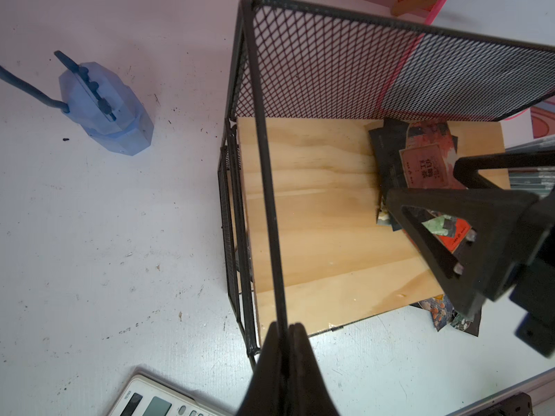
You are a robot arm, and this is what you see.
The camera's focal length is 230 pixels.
i need the depth for the point at (360, 58)
Answer: Close to 12.6 cm.
i need the depth for the point at (427, 82)
Answer: Close to 15.6 cm.
i need the depth for the point at (260, 228)
Answer: Close to 16.8 cm.
i need the depth for the point at (302, 240)
Answer: Close to 16.5 cm.
i need the depth for the point at (391, 189)
Answer: Close to 18.0 cm.
i need the depth for the point at (142, 195)
Answer: Close to 29.9 cm.
